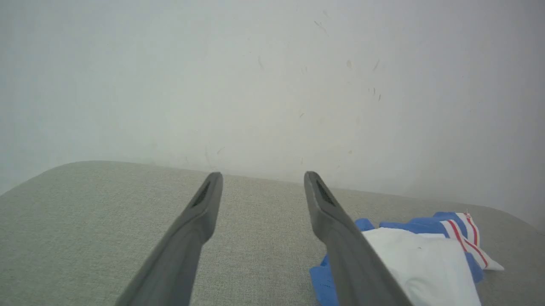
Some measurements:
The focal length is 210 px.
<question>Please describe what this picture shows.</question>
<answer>Two dark gripper fingers extend over a speckled grey-beige surface in front of a scuffed pale wall, with a crumpled piece of blue and white fabric with red stripes lying to the right.</answer>
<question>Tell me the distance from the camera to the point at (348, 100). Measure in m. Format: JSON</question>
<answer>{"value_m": 0.518}</answer>
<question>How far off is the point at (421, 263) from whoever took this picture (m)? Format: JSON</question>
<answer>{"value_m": 0.174}</answer>
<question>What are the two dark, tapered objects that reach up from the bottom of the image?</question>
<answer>They are the fingers of a gripper.</answer>
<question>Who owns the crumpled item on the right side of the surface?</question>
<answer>The photo does not show who owns it, so this cannot be determined.</answer>
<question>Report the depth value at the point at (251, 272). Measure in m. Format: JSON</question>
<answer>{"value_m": 0.234}</answer>
